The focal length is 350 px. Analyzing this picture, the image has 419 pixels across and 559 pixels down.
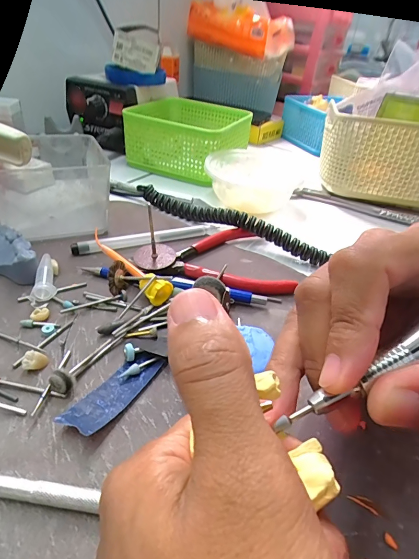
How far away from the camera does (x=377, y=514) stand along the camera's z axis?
5.92 inches

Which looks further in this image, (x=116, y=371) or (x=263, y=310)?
(x=263, y=310)

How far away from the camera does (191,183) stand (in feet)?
1.370

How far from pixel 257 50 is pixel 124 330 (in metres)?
0.544

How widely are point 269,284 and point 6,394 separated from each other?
17.7 cm

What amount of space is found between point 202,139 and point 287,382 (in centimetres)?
32.4

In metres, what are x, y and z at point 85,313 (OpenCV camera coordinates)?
(-0.081, 0.022, 0.232)

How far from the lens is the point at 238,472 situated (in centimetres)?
7.0

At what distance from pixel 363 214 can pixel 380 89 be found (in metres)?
0.130

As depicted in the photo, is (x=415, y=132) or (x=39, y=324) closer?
(x=39, y=324)

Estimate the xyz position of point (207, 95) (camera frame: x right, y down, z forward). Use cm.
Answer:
(-0.3, -35.3, 68.1)

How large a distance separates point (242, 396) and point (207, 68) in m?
0.666

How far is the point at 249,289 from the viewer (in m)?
0.262

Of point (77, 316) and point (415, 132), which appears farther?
point (415, 132)

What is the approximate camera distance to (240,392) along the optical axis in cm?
8.2

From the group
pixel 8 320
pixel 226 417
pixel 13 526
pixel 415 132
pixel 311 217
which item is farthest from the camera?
pixel 311 217

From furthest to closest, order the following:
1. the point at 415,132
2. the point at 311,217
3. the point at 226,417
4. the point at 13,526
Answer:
the point at 311,217 > the point at 415,132 > the point at 13,526 > the point at 226,417

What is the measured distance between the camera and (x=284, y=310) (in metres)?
0.251

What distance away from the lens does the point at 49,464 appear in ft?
0.510

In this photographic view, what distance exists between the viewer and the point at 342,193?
40.1 centimetres

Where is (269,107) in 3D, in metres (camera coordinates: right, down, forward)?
(0.124, -0.351, 0.722)

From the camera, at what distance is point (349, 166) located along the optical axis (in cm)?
38.0

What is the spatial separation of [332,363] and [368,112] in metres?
0.393
